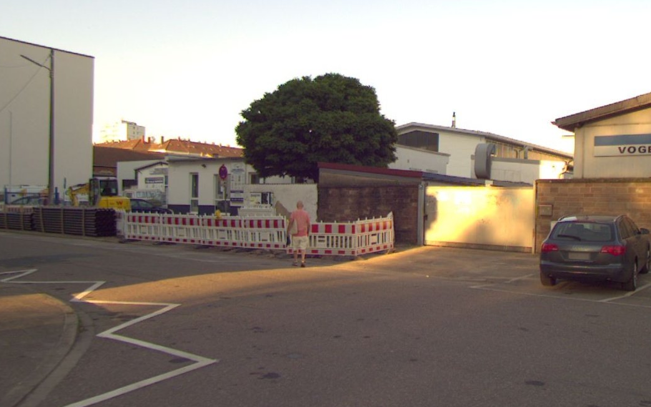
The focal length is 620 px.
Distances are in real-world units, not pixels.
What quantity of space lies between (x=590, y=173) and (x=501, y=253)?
347 cm

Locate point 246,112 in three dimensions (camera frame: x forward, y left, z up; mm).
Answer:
(27080, 3379, 3812)

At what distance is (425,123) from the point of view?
155 feet

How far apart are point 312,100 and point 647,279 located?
15.8 metres

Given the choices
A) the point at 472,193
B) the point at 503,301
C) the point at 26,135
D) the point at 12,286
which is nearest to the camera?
the point at 503,301

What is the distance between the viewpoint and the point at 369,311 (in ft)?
28.3

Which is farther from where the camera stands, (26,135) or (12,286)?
(26,135)

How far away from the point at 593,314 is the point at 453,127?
126 feet

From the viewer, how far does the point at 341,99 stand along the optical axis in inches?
1040

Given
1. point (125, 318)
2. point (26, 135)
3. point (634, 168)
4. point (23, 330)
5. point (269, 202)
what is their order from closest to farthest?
point (23, 330) < point (125, 318) < point (634, 168) < point (269, 202) < point (26, 135)

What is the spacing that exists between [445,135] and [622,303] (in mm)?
36975

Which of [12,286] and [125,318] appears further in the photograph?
[12,286]

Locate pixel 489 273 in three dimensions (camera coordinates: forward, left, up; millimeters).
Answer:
(14316, -3825, -1578)

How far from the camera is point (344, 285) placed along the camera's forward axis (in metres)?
11.4

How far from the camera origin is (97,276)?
12410 millimetres

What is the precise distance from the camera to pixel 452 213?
2087 centimetres

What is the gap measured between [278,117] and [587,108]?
13010 mm

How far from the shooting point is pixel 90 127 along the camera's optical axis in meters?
62.1

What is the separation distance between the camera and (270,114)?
87.7ft

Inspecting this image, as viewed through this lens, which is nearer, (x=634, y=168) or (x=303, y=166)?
(x=634, y=168)

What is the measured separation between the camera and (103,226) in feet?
87.4

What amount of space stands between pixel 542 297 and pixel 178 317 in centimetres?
606

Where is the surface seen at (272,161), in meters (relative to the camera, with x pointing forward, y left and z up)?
(28.66, 2.43, 1.82)
